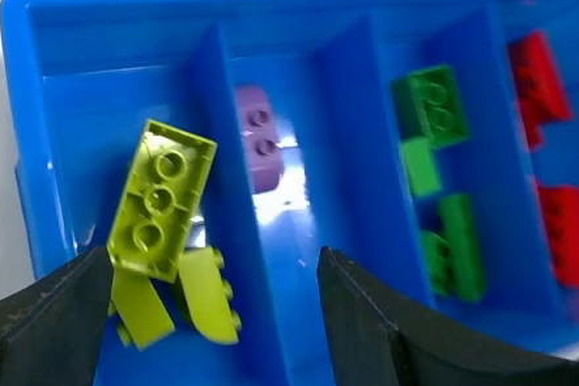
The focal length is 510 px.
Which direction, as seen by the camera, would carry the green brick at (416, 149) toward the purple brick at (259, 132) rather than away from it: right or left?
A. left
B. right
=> A
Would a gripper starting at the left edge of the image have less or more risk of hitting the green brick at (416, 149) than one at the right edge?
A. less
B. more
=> A
